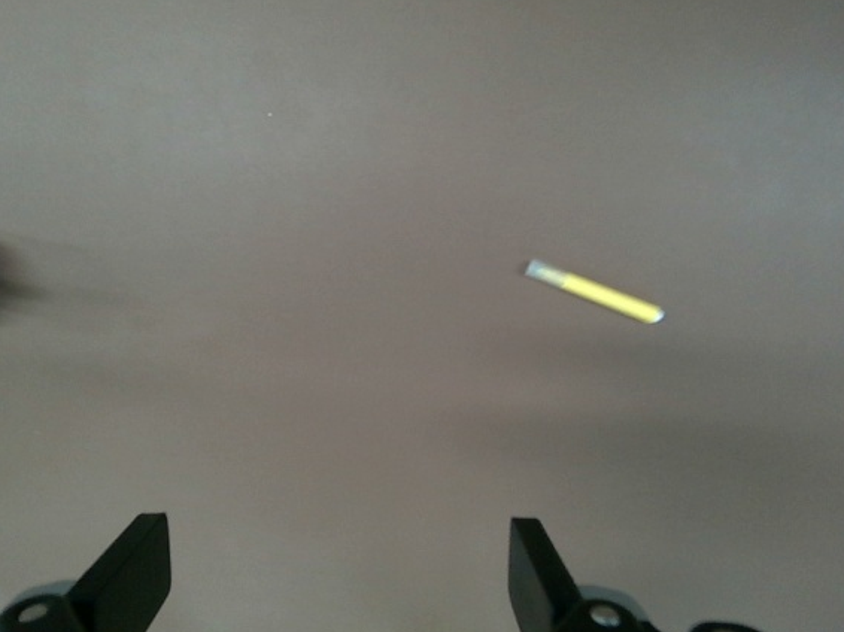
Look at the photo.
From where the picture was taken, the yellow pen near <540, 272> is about 21.5 in away.
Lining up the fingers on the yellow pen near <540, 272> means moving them 6.4 in to the right and 2.4 in up.
